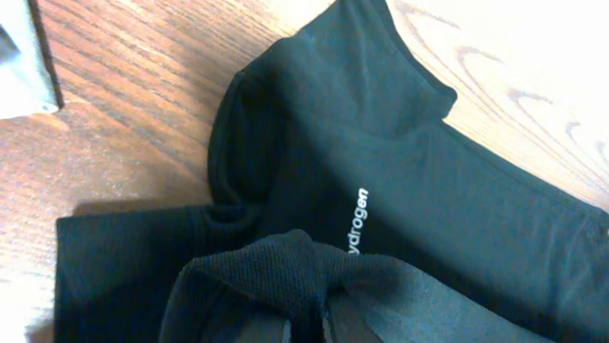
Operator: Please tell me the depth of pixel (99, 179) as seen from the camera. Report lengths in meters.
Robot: 0.174 meters
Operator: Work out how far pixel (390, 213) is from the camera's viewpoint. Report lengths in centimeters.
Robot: 26.7 centimeters
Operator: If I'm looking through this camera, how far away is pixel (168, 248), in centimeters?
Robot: 17.3 centimeters
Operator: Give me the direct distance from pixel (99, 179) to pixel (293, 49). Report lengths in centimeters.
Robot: 16.9 centimeters
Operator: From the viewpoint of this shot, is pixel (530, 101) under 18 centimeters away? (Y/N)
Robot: N
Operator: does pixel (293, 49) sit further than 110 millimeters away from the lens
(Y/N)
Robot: Y
